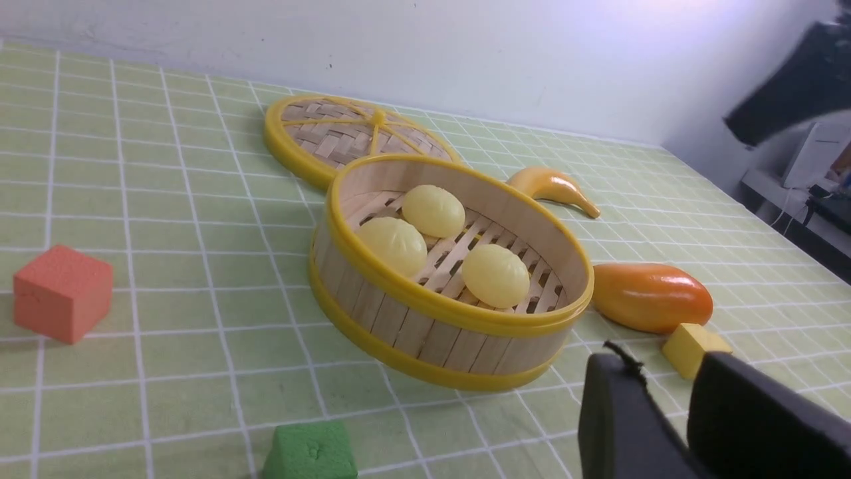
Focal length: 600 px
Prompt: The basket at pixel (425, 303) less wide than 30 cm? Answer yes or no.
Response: Yes

